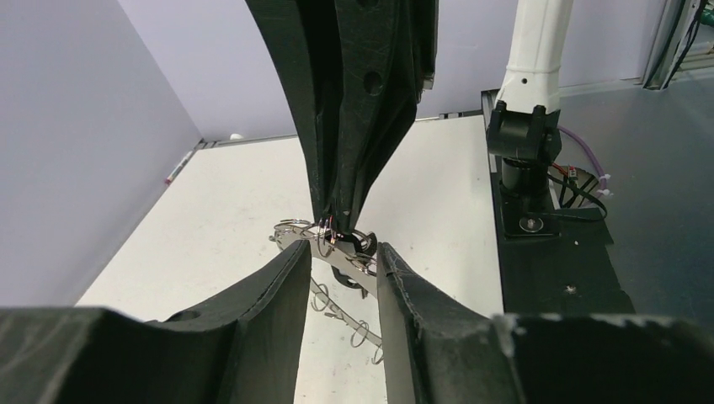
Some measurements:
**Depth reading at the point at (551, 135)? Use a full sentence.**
The point at (551, 135) is at a depth of 45.3 cm.

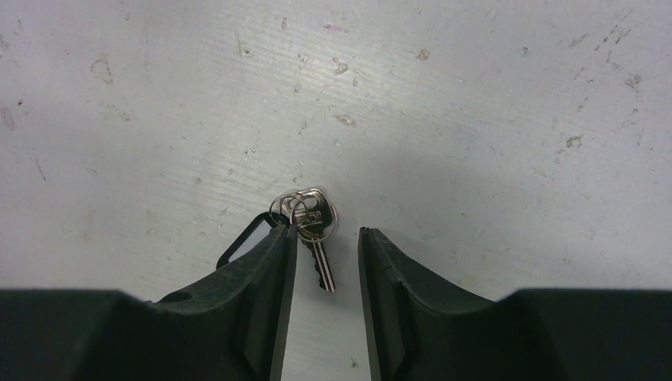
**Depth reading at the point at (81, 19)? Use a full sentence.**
The point at (81, 19) is at a depth of 16.4 cm.

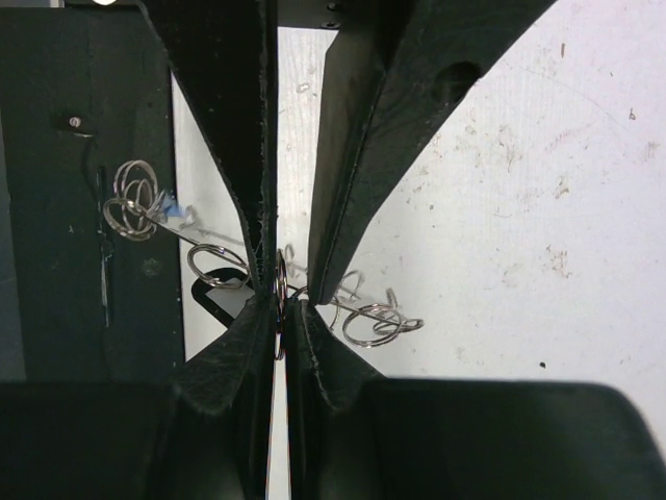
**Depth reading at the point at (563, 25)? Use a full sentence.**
The point at (563, 25) is at a depth of 42.4 cm.

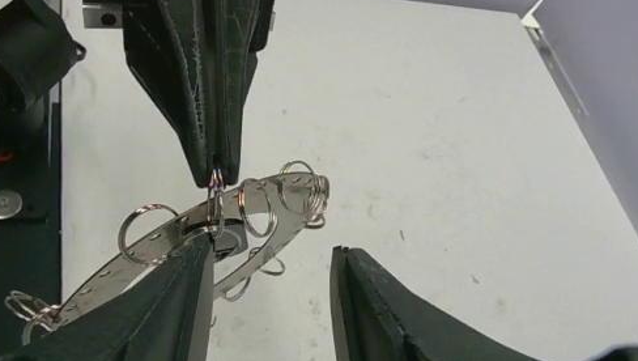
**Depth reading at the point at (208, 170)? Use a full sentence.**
The point at (208, 170) is at a depth of 18.7 cm.

